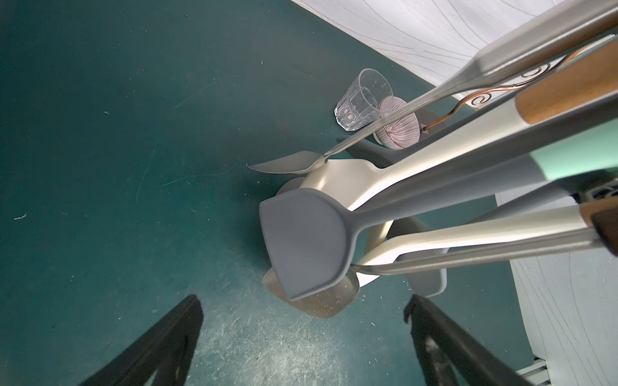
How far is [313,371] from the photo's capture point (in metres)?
0.307

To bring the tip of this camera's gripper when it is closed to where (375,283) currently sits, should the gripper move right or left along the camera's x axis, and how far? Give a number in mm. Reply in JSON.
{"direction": "right", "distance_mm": 126}

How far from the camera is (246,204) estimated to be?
32.2 cm

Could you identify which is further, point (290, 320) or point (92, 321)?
point (290, 320)

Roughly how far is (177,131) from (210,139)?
0.042m

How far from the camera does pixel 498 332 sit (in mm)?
512

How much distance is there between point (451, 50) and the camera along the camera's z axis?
1.926 feet

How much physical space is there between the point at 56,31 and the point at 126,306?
32.5 centimetres

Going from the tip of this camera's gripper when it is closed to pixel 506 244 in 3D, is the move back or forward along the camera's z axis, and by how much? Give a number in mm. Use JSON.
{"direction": "forward", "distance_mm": 19}

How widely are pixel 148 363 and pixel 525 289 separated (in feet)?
2.994

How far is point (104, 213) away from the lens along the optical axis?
0.246m

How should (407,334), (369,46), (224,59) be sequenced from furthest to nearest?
(369,46) > (407,334) > (224,59)

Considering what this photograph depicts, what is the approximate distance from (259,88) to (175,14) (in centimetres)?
16.3

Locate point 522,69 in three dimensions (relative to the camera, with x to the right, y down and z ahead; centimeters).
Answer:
(10.2, -5.1, 10.1)

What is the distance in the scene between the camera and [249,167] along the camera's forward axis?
0.334 metres

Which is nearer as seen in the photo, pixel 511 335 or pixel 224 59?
pixel 224 59

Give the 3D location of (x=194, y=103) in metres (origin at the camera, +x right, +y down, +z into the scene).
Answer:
(-0.166, -0.116, 0.323)

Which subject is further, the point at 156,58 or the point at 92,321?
the point at 156,58

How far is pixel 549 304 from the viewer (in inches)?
22.89

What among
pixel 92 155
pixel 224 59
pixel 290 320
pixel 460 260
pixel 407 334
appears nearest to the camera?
pixel 460 260

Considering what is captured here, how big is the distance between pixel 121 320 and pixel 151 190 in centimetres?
13.6

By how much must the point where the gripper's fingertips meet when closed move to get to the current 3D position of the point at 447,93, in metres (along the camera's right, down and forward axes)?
(0.078, -0.098, 0.023)

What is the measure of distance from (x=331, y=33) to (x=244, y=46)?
0.760 feet

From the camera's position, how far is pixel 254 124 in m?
0.359

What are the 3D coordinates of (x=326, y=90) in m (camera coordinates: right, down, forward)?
(0.044, -0.188, 0.453)

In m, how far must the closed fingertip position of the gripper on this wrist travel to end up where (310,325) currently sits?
0.266

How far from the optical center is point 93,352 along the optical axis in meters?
0.217
